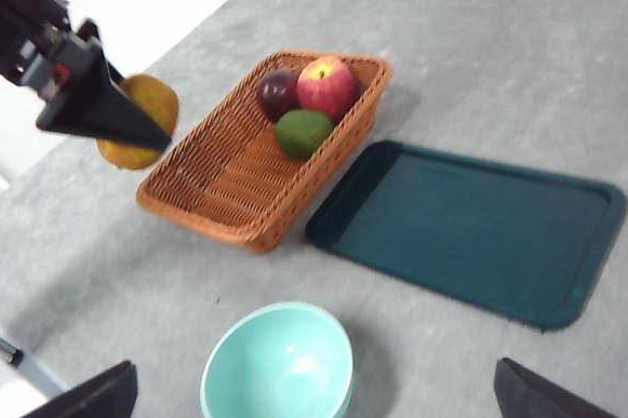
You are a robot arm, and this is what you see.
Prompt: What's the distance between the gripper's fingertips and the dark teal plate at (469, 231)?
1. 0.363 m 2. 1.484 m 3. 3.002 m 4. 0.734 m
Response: 1

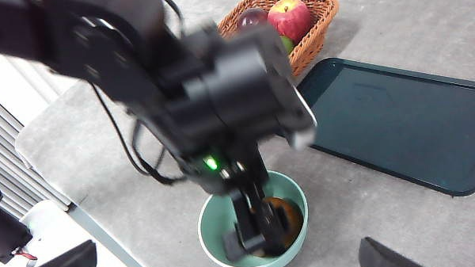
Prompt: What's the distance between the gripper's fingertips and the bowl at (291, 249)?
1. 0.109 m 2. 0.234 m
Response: 2

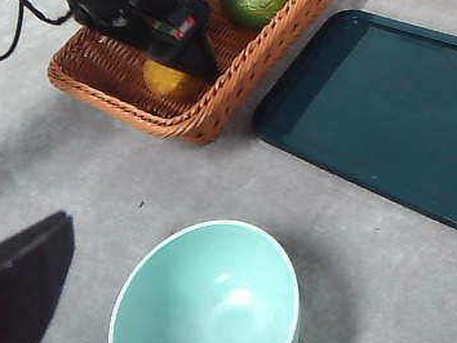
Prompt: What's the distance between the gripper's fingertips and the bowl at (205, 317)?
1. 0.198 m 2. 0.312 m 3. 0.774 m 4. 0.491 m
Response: 2

